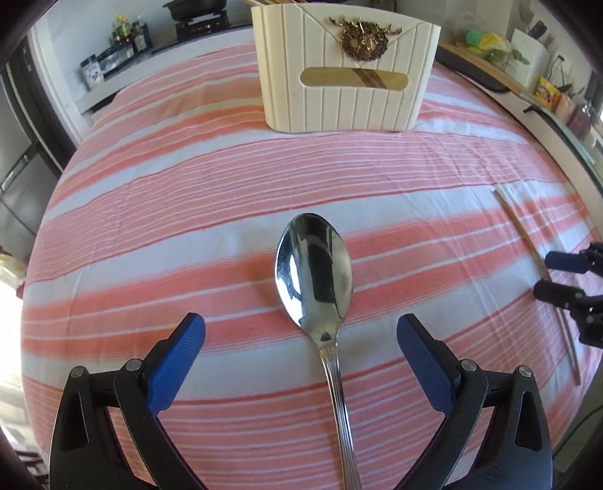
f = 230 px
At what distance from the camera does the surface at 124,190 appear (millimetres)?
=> 171 millimetres
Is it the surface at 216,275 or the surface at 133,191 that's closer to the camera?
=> The surface at 216,275
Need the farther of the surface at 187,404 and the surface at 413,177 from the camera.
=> The surface at 413,177
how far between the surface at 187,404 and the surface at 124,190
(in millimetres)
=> 192 millimetres
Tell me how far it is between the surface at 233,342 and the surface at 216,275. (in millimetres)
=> 41 millimetres
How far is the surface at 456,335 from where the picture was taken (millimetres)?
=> 109 millimetres
